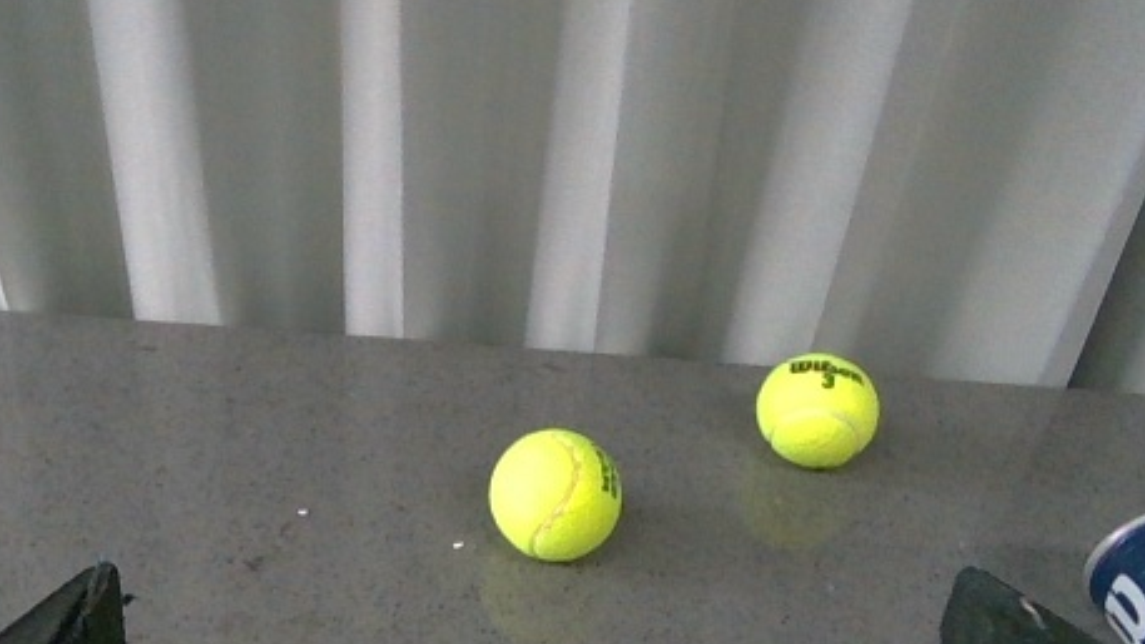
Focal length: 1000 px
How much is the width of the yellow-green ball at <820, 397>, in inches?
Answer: 2.7
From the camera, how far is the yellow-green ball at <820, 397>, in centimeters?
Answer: 58.2
